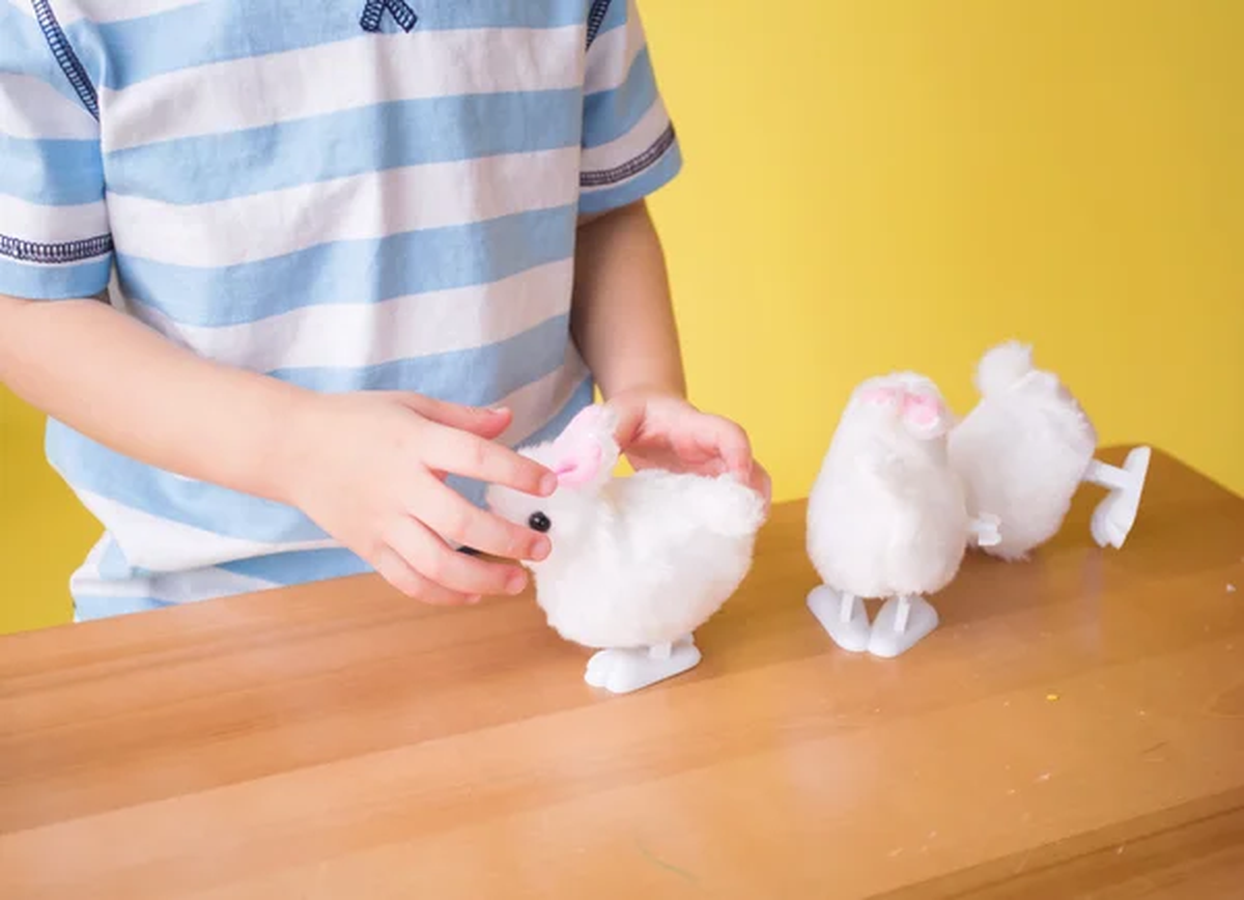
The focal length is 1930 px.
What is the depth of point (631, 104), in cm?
89.3
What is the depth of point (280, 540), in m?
0.849
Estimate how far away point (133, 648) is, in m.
0.729
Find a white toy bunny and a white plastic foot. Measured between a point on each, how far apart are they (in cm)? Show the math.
White toy bunny: pixel (888, 517), depth ≈ 72.0 cm
White plastic foot: pixel (639, 666), depth ≈ 71.0 cm
Difference across the image ≈ 10.8 cm
Depth difference = 72.0 - 71.0 = 1.0 cm
Straight-line distance = √(difference across the image² + depth difference²) = √(10.8² + 1.0²) = 10.8 cm
